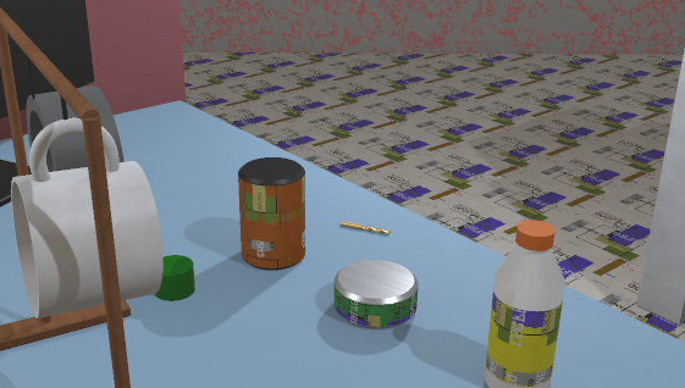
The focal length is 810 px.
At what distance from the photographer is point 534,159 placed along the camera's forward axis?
2845mm

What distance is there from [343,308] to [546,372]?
0.672ft

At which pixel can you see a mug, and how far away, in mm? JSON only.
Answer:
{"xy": [75, 233], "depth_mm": 474}

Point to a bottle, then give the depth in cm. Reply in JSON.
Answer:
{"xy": [525, 316], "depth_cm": 67.5}

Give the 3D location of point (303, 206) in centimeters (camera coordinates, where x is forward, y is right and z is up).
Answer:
(89.7, -4.3, -1.4)

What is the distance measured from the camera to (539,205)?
2.502 m

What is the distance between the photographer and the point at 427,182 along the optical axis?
2650 mm

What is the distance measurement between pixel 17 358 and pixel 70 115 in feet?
0.974

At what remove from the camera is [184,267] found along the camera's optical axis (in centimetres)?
84.5

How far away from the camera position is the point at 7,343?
2.477 feet

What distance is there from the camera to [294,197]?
0.875 meters

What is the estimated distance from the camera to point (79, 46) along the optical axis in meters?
1.233

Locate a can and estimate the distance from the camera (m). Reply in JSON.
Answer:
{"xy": [375, 294], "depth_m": 0.796}

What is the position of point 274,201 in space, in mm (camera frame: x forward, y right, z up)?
(865, -73, -9)

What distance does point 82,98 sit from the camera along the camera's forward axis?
43.7 cm

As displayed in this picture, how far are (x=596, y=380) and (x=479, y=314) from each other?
136 millimetres

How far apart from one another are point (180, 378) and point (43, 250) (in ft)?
0.966
